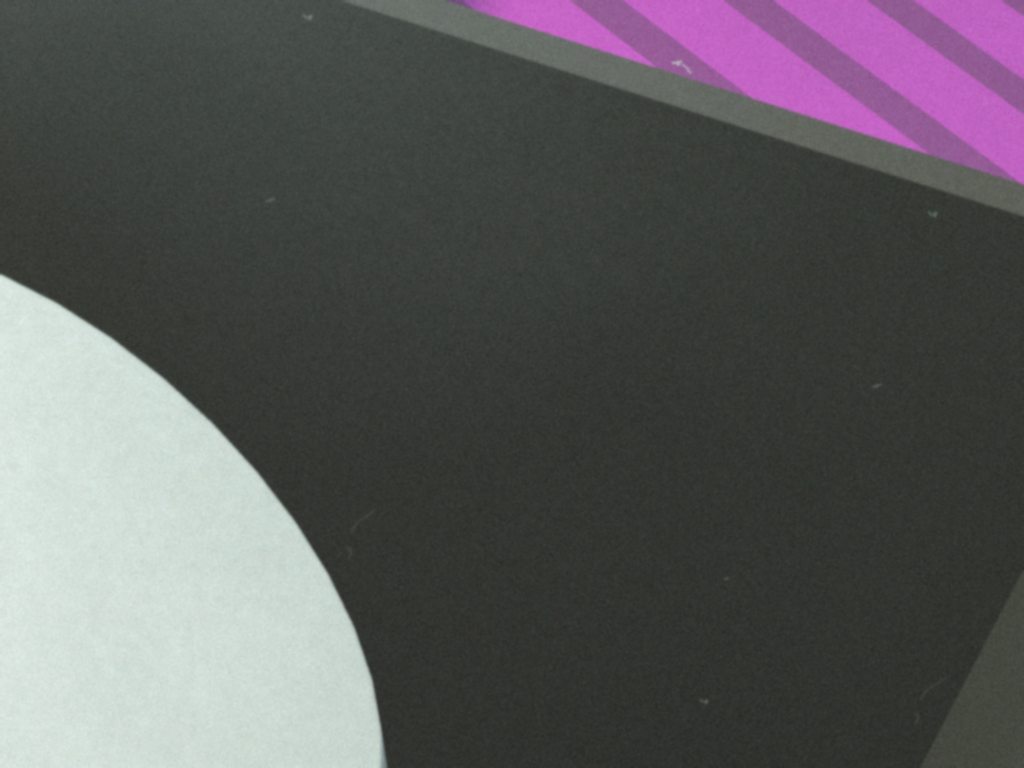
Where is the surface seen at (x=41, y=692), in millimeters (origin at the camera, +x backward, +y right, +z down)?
(-299, -41, 27)

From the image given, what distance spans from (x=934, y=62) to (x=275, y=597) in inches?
20.82

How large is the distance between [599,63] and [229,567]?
0.282 ft

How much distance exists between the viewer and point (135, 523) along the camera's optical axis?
1.073 ft

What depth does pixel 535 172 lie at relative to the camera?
15.40 inches

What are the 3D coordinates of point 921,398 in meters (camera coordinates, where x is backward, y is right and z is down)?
(-0.406, 0.048, 0.002)

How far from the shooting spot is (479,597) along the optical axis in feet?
1.390

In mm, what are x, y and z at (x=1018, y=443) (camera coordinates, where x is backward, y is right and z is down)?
(-409, 60, 7)

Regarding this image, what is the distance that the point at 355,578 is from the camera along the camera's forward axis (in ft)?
1.387

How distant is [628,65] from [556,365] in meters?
0.038

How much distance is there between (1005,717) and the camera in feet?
1.343

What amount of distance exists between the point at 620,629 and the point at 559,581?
10 mm

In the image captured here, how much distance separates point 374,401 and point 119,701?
10.8cm

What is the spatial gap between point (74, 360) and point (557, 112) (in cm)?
7.3

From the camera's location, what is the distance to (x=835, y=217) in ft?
1.290

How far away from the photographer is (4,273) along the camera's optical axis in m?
0.400

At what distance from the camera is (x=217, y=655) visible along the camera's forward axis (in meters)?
0.321

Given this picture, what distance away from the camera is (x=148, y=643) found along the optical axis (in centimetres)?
31.5
